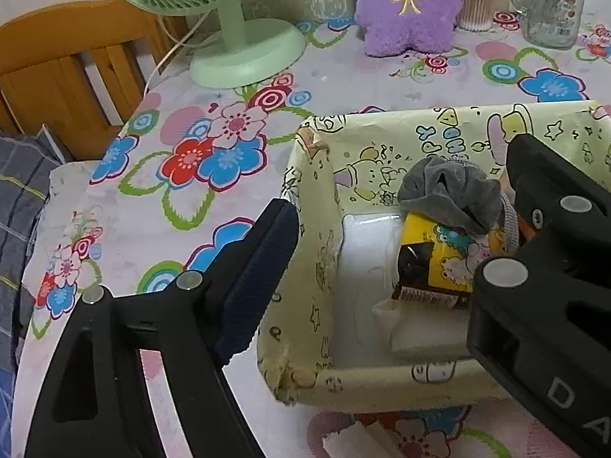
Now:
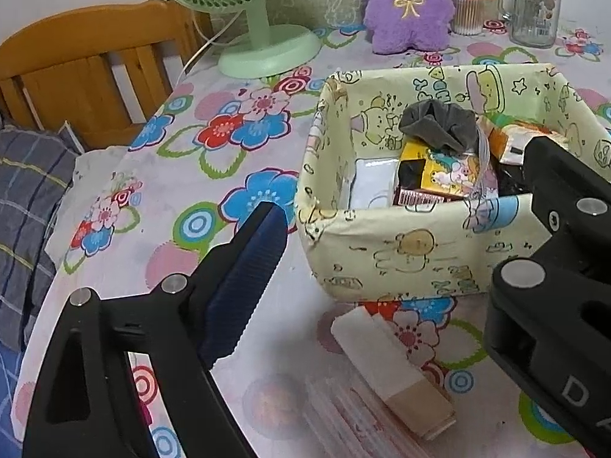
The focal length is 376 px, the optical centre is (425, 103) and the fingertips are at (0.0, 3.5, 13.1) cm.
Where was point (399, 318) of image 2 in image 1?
[402, 427]
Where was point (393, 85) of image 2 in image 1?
[390, 134]
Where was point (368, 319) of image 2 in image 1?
[365, 435]
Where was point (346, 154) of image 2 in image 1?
[330, 221]
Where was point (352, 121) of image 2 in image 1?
[336, 176]
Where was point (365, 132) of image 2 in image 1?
[354, 187]
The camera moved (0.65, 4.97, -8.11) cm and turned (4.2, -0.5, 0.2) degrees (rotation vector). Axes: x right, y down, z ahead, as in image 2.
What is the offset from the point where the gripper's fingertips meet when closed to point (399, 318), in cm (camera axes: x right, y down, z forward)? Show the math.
Match in image 1: (402, 427)
Lens distortion: too large to triangulate
Depth ≈ 22.0 cm
Right of the camera ≈ -1.7 cm
Down from the camera ≈ 14.2 cm
Offset = (right, down, depth) - fingertips = (-1.7, 14.2, 22.0) - (0.0, 3.5, 13.1) = (-1.7, 10.7, 8.9) cm
Is that point where the fingertips would close? no
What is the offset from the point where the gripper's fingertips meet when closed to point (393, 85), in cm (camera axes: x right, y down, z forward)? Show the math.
Match in image 1: (390, 134)
Lens distortion: small
Without the rotation = (390, 134) rotated by (-4.2, 0.5, -0.2) degrees = (393, 162)
Disparity in y = 162 - 85 = 77 px
Pixels from centre = 162 - 103 = 59 px
Depth = (focal length × move down - pixels from centre × move ahead) / disparity = (376 × 4.97 - 59 × (-8.11)) / 77 = (1868.72 - (-478.49)) / 77 = 2347.21 / 77 = 30.5 cm
Right of the camera = (x - centre x) × depth / focal length = (393 - 425) × 30.5 / 376 = -2.6 cm
Down from the camera = (y - centre y) × depth / focal length = (85 - 103) × 30.5 / 376 = -1.5 cm
Offset = (right, down, depth) - fingertips = (-2.6, -1.5, 30.5) - (0.0, 3.5, 13.1) = (-2.6, -5.0, 17.4) cm
Is that point where the fingertips would close? no
